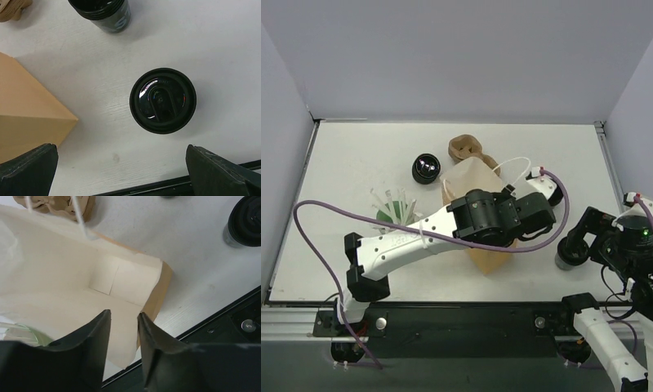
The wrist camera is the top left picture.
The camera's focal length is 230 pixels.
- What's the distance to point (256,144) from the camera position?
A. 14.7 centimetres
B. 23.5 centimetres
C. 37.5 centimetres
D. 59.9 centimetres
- C
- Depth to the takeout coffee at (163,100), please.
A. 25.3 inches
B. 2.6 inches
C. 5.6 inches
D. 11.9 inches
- D
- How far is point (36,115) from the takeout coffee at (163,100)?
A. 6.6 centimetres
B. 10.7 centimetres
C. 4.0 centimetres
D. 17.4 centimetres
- D
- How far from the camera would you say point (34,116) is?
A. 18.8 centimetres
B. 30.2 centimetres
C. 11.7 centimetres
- B
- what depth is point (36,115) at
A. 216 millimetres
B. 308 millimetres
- B
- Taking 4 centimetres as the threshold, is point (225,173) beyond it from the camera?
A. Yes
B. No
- A
